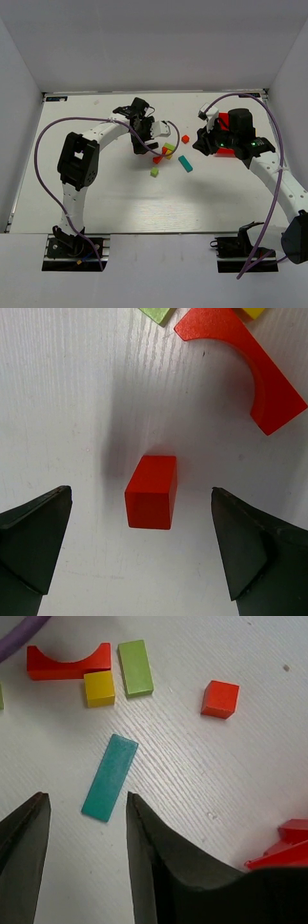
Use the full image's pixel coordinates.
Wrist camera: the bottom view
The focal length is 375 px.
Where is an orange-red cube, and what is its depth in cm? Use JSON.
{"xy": [219, 698], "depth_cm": 32.5}
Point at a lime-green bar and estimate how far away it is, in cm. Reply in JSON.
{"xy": [133, 668], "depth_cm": 34.2}
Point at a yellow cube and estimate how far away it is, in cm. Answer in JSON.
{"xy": [100, 687], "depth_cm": 32.8}
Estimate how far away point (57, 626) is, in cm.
36.3
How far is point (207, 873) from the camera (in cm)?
7.4
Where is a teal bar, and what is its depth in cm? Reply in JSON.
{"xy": [110, 776], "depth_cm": 33.2}
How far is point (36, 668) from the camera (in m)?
0.33
